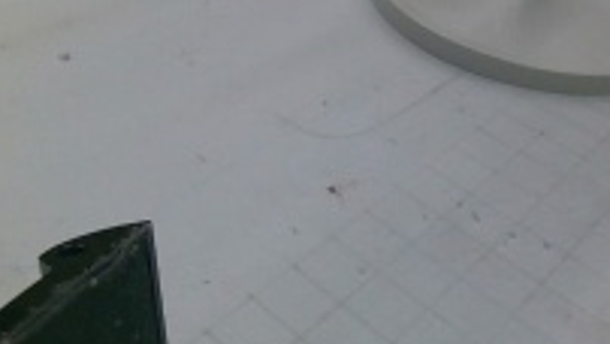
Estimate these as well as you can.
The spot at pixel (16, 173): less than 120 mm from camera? no
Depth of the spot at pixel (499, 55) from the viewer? around 327 mm
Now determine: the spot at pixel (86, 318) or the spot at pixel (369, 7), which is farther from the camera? the spot at pixel (369, 7)
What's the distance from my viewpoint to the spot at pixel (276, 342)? around 218 mm
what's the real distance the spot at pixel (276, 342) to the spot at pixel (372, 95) around 145 mm
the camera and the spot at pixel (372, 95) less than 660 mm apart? yes
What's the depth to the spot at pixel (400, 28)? around 361 mm
